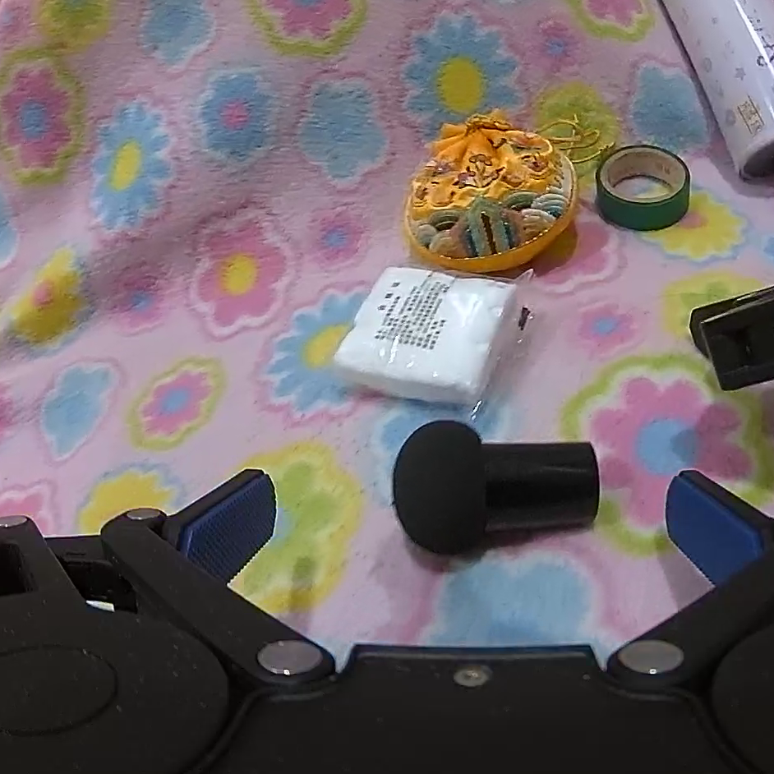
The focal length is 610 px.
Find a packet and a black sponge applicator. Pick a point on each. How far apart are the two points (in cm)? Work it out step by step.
Packet: at (427, 341), depth ~ 21.2 cm
Black sponge applicator: at (495, 486), depth ~ 15.7 cm
Difference across the image ~ 4.3 cm
Depth difference = 21.2 - 15.7 = 5.5 cm
Straight-line distance = sqrt(difference across the image**2 + depth difference**2) = sqrt(4.3**2 + 5.5**2) = 7.0 cm
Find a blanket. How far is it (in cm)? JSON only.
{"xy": [57, 333], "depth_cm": 27.8}
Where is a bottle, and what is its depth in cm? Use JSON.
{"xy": [735, 37], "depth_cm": 27.2}
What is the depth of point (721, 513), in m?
0.109
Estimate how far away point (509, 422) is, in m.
0.207
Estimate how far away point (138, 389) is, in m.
0.256
